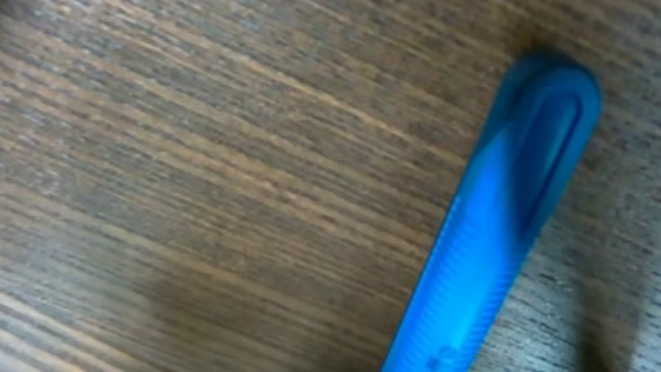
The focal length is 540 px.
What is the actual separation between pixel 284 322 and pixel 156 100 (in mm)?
42

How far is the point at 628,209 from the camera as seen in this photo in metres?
0.073

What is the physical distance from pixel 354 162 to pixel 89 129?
0.039 m

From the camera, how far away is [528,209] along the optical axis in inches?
2.58

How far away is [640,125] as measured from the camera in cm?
6.7

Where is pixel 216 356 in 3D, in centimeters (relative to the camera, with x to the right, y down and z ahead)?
(-2.2, 3.2, 10.1)

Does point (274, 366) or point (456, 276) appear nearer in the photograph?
point (456, 276)

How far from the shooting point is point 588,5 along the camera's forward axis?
0.062 meters

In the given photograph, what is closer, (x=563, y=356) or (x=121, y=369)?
(x=563, y=356)

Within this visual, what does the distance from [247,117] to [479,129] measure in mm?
31

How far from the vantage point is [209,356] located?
10.1 centimetres

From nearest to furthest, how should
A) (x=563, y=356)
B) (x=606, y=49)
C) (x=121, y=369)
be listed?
(x=606, y=49) < (x=563, y=356) < (x=121, y=369)

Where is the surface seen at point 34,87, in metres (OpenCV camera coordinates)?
(-0.042, -0.014, 0.080)

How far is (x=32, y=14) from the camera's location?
0.244ft

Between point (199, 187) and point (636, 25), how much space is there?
62 mm

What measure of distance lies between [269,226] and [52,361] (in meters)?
0.061

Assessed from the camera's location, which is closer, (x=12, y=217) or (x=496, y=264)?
(x=496, y=264)

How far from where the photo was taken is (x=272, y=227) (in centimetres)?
8.4

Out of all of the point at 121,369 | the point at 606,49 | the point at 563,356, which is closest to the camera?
the point at 606,49

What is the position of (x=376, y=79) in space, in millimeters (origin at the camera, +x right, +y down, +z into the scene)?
(6, -14, 70)

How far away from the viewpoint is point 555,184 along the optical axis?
0.211ft

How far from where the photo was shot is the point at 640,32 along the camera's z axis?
0.204 feet

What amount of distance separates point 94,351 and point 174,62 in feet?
0.208
